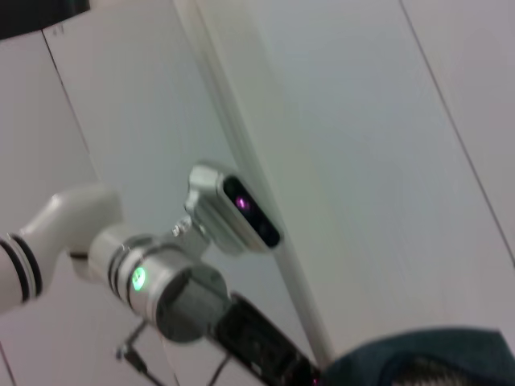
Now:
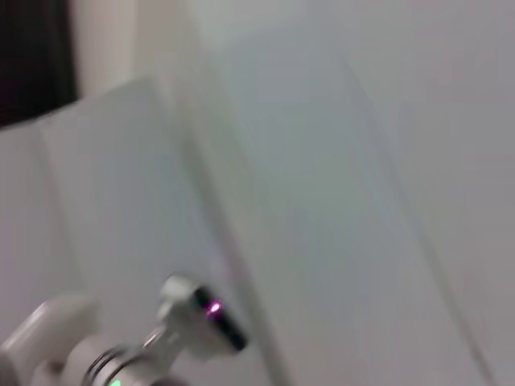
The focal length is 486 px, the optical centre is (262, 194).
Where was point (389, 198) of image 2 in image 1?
[431, 106]
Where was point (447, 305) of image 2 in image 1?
[484, 222]
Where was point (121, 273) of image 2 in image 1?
[139, 190]
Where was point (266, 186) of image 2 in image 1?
[291, 101]
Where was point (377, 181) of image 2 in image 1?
[419, 87]
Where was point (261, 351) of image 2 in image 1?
[277, 273]
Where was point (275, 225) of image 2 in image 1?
[299, 143]
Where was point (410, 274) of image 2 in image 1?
[446, 190]
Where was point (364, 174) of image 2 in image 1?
[404, 81]
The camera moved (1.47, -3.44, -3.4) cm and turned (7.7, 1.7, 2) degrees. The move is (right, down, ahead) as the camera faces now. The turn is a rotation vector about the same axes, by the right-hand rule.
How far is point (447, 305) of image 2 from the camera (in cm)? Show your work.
In image 1: (484, 222)
Lens distortion: small
Corrected for the turn = (484, 222) rotated by (-7.7, -1.7, -2) degrees = (472, 280)
Disparity in x = 472 − 447 = 25 px
Pixels from centre = 472 − 262 = 210 px
Depth = (focal length × move right − pixels from centre × move ahead) / disparity = (486 × 1.47 − 210 × (-3.4)) / 25 = (714.42 − (-714)) / 25 = 1428.42 / 25 = 57.1 cm
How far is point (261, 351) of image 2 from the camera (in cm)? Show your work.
In image 1: (277, 273)
Lens distortion: small
Corrected for the turn = (277, 273) rotated by (-7.7, -1.7, -2) degrees = (267, 342)
Disparity in y = 342 − 351 = -9 px, too small to triangulate
Depth by eye ≈ 125.9 cm
